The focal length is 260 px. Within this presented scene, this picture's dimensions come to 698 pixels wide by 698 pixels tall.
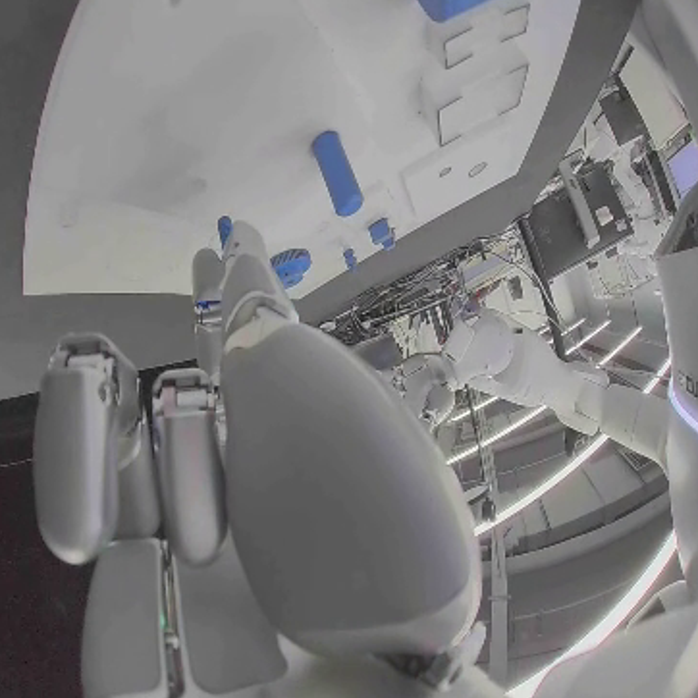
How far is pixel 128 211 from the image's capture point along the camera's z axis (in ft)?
0.333

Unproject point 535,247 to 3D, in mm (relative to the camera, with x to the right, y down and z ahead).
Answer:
(485, -200, 566)

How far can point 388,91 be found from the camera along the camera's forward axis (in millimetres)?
124

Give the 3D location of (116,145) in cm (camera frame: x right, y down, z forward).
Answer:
(-9.6, -7.1, 6.8)

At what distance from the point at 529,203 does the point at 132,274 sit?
2.310 feet

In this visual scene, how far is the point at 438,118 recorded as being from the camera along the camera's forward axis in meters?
0.131

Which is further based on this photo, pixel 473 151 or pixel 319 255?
pixel 319 255

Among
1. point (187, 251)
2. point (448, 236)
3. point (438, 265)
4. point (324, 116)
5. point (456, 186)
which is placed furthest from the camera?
point (438, 265)

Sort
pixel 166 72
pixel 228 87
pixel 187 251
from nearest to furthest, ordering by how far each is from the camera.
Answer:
pixel 166 72
pixel 228 87
pixel 187 251

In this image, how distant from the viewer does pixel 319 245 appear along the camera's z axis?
285mm

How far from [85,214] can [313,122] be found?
0.435 ft

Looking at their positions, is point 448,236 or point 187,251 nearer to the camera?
point 187,251

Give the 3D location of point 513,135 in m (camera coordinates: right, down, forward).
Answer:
(0.174, -0.167, 0.204)

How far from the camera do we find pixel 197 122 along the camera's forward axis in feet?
0.280

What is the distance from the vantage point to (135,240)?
0.417ft

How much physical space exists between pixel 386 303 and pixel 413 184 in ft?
1.889

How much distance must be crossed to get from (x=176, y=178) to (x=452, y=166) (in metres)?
0.234

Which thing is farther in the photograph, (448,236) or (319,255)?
(448,236)

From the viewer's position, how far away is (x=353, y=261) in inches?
11.97

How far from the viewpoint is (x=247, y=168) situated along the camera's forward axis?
128 millimetres

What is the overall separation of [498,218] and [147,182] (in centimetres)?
62.7

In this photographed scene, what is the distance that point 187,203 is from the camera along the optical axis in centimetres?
12.6

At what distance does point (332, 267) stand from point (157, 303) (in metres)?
0.243
